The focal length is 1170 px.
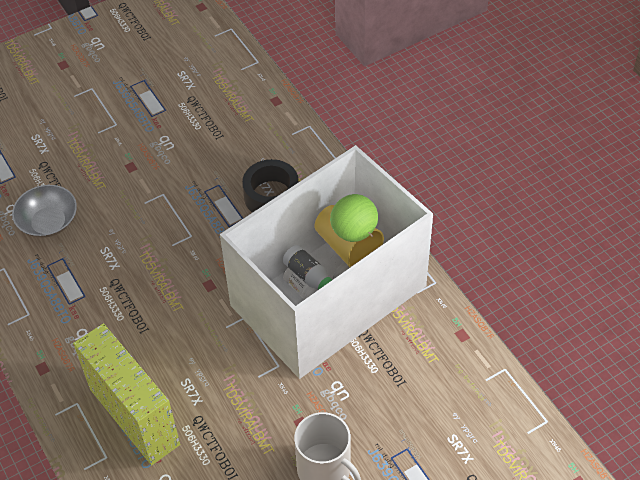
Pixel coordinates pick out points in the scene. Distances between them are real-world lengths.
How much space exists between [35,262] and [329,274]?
0.55m

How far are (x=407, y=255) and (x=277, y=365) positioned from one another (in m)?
0.30

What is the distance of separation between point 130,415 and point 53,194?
0.60 meters

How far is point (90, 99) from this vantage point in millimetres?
2450

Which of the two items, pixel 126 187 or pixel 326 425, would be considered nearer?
pixel 326 425

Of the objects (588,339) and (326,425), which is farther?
(588,339)

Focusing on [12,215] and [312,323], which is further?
[12,215]

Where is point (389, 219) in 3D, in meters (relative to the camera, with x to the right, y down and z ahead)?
(0.125, -0.037, 2.112)

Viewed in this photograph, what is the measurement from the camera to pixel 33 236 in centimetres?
221.4

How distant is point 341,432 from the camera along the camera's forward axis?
6.261 feet

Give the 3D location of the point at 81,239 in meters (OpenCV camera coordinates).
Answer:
(-0.454, -0.001, 2.237)

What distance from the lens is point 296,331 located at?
1922 mm

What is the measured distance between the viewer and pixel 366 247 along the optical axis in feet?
6.94

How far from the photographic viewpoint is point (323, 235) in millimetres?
2100

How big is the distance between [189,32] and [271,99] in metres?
0.27

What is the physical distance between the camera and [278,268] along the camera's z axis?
84.96 inches

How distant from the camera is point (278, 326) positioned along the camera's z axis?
1.98m

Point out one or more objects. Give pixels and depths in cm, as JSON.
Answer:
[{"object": "bottle", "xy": [306, 267], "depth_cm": 207.5}]
